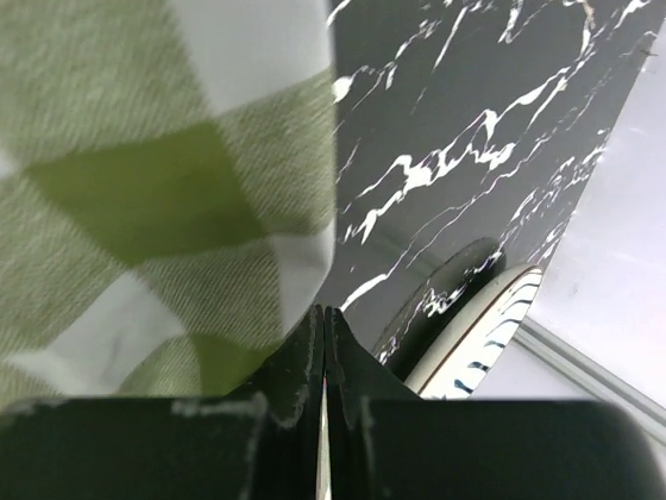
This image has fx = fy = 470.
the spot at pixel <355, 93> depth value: 12 cm
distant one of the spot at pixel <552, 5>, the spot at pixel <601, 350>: the spot at pixel <601, 350>
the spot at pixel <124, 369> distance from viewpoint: 10 cm
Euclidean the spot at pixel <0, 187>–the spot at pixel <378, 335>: 19 cm
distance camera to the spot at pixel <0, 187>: 6 cm
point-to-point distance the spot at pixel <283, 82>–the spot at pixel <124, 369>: 7 cm
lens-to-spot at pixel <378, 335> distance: 23 cm
